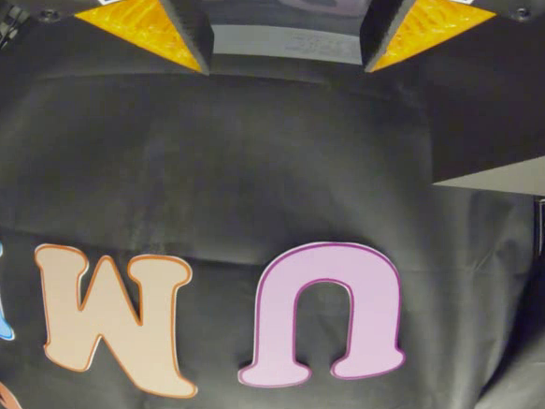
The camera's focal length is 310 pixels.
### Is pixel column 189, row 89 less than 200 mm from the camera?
No.

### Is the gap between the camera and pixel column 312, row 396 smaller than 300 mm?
No.

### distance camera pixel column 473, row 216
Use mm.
506 mm.

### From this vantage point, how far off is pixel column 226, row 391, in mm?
457 mm.

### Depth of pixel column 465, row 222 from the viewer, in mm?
512 mm.

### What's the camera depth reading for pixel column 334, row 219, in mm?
510 mm.

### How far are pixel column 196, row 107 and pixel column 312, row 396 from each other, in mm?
650 mm.

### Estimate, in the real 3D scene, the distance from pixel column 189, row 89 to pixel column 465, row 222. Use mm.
598 mm.

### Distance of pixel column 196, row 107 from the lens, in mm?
505 mm.

